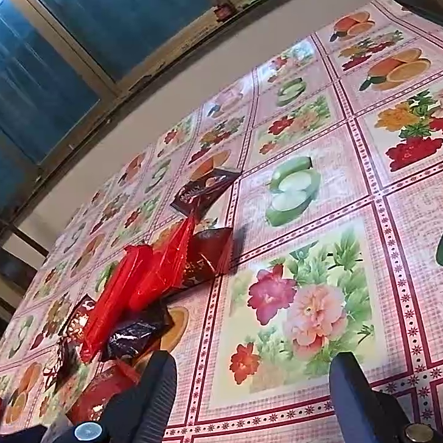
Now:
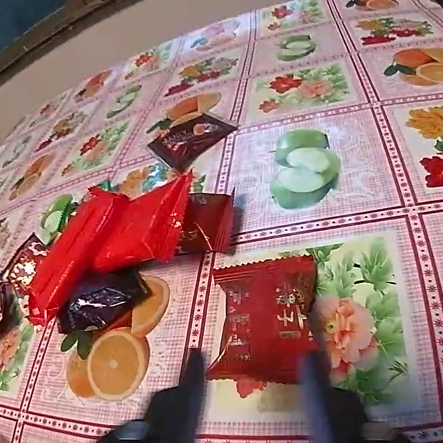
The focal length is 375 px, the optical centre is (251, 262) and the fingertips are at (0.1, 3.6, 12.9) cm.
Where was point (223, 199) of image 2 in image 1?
[226, 231]
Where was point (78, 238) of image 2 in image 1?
[114, 287]
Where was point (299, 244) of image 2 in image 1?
[285, 251]
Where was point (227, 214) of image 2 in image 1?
[229, 242]
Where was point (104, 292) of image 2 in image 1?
[135, 326]
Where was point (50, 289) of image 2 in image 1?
[94, 330]
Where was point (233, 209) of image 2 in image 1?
[234, 238]
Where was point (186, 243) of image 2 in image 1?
[198, 273]
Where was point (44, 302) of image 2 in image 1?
[90, 341]
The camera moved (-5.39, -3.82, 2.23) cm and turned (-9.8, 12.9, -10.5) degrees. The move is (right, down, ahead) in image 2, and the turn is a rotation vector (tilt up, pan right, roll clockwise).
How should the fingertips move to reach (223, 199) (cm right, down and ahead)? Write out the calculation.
Same point in image 1: (226, 231)
Lens distortion: small
Corrected for the turn = (226, 231) rotated by (9.8, -12.9, 10.5) degrees = (149, 150)
Parallax in x = 149 - 223 = -74 px
Pixels from centre = 149 - 251 = -102 px
Depth = (focal length × move right - pixels from centre × move ahead) / parallax = (375 × (-5.39) - (-102) × 2.23) / (-74) = (-2021.25 - (-227.46)) / (-74) = -1793.79 / (-74) = 24.2 cm
Right of the camera = (x - centre x) × depth / focal length = (223 - 251) × 24.2 / 375 = -1.8 cm
Down from the camera = (y - centre y) × depth / focal length = (199 - 262) × 24.2 / 375 = -4.1 cm
Offset = (right, down, depth) - fingertips = (-1.8, -4.1, 24.2) - (0.1, 3.6, 12.9) = (-1.9, -7.7, 11.3) cm
Between the fingers? no
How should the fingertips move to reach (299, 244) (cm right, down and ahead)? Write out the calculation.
Same point in image 1: (285, 251)
Lens distortion: small
Corrected for the turn = (285, 251) rotated by (9.8, -12.9, 10.5) degrees = (208, 184)
Parallax in x = 208 - 299 = -91 px
Pixels from centre = 208 - 251 = -43 px
Depth = (focal length × move right - pixels from centre × move ahead) / parallax = (375 × (-5.39) - (-43) × 2.23) / (-91) = (-2021.25 - (-95.89)) / (-91) = -1925.36 / (-91) = 21.2 cm
Right of the camera = (x - centre x) × depth / focal length = (299 - 251) × 21.2 / 375 = 2.7 cm
Down from the camera = (y - centre y) × depth / focal length = (244 - 262) × 21.2 / 375 = -1.0 cm
Offset = (right, down, depth) - fingertips = (2.7, -1.0, 21.2) - (0.1, 3.6, 12.9) = (2.6, -4.6, 8.3) cm
Between the fingers? no
